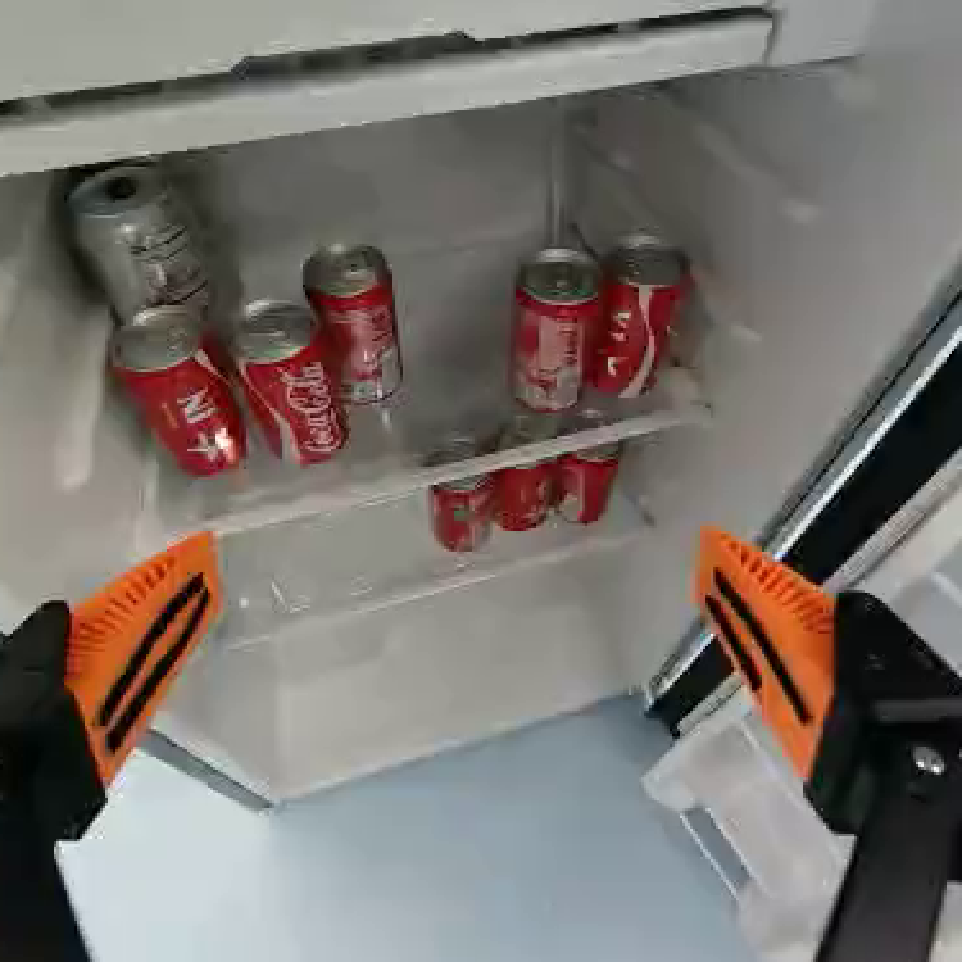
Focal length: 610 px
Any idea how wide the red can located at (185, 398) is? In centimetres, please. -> 5.0 centimetres
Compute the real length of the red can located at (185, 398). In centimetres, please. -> 10.6 centimetres
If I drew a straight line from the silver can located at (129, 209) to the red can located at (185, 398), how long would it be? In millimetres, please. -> 108 millimetres
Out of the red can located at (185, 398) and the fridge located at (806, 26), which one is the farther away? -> The red can
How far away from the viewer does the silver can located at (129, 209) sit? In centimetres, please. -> 33.5 centimetres
